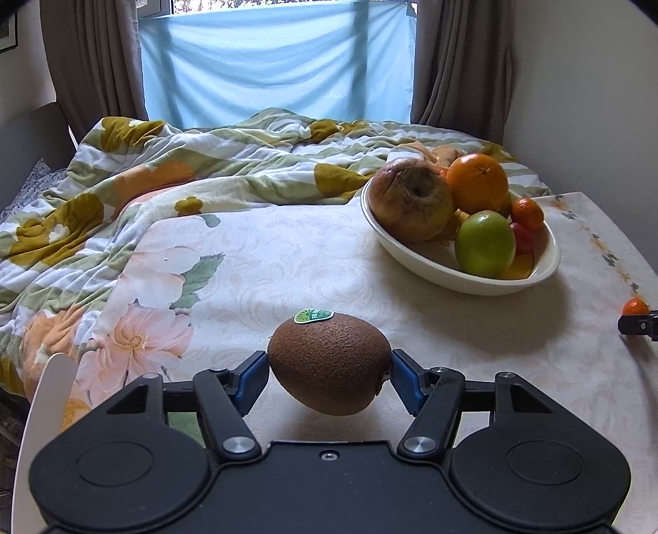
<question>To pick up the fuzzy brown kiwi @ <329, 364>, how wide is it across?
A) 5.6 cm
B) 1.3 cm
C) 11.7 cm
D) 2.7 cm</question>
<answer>A)</answer>
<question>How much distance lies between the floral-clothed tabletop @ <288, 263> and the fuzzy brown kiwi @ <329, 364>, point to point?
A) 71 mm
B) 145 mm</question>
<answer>B)</answer>
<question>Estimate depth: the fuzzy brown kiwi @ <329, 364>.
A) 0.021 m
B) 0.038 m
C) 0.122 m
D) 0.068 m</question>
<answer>C)</answer>
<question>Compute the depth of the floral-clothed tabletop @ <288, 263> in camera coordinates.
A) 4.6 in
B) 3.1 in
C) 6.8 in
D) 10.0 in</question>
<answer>D)</answer>
